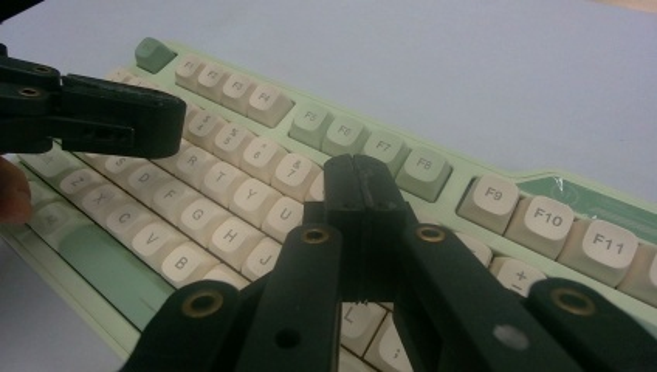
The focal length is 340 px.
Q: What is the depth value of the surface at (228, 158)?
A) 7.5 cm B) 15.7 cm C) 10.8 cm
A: B
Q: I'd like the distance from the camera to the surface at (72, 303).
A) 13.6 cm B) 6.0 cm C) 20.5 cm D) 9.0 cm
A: A
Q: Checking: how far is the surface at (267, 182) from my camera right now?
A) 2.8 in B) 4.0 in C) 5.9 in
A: C
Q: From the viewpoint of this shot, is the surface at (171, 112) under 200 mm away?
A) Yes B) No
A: A
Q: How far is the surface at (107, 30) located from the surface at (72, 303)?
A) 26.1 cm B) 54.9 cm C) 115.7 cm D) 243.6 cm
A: A
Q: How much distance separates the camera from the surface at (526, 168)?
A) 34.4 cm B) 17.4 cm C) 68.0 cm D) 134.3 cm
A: B
